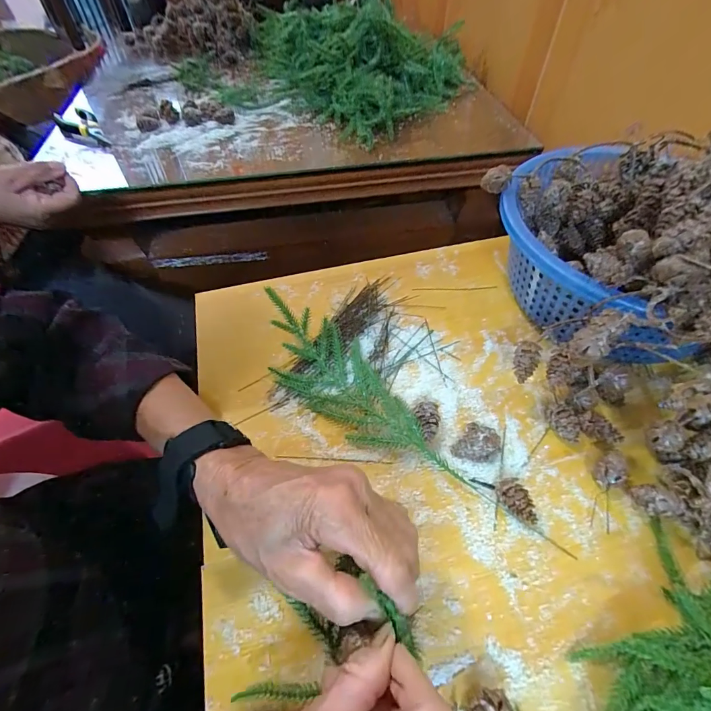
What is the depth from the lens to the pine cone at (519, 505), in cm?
29.9
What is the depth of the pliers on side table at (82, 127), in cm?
63.6
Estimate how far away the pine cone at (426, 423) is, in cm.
34.1
